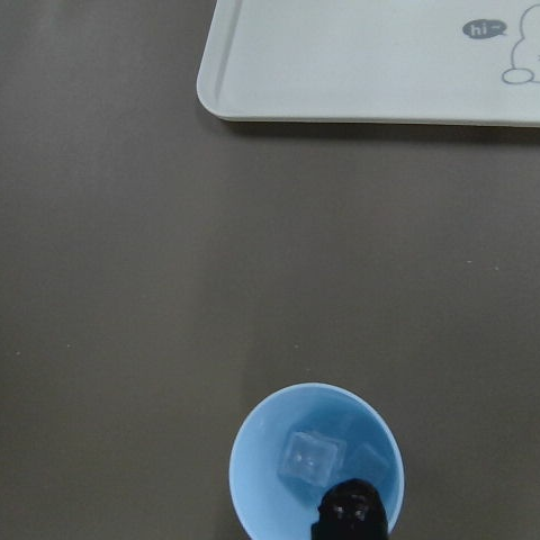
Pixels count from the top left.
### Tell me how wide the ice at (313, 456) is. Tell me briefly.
About 3.1 cm across.

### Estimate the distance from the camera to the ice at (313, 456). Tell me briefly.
It's roughly 28.2 cm from the lens.

